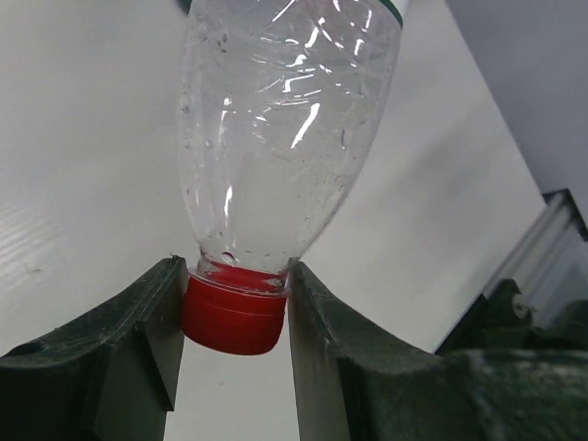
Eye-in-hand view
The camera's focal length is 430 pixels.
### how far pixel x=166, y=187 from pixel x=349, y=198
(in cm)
19.5

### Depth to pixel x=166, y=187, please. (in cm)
34.8

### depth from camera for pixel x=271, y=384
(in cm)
37.8

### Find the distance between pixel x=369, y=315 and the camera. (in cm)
45.1

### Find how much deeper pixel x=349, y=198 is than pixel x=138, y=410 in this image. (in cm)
37.6

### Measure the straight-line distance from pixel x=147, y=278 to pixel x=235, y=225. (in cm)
2.8

